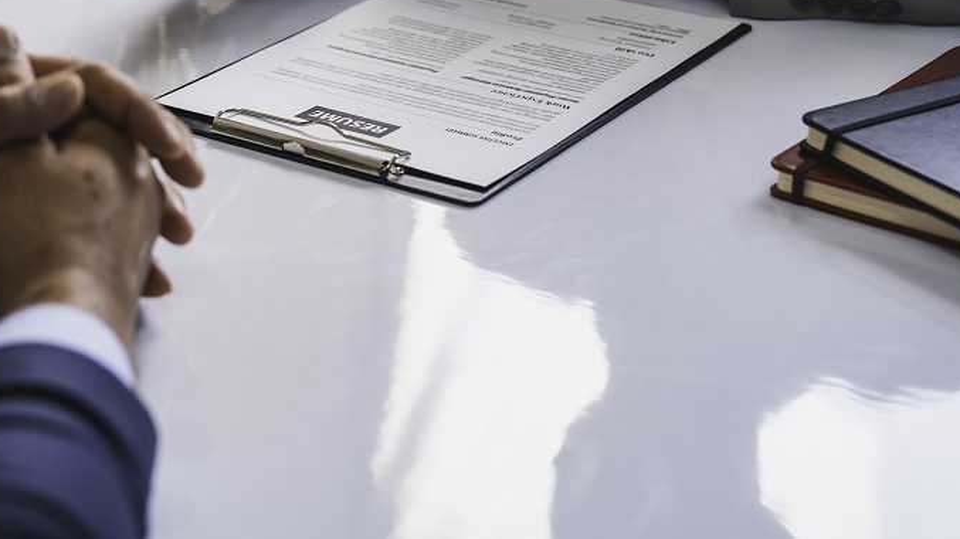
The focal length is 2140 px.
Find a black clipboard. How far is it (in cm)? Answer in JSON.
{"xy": [400, 155], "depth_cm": 120.9}
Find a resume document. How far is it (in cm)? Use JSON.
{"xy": [453, 80], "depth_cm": 131.8}
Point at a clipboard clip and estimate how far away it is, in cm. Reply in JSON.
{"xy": [312, 146], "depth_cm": 122.5}
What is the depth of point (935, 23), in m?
1.444
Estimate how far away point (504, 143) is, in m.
1.231
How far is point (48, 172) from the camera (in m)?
1.033
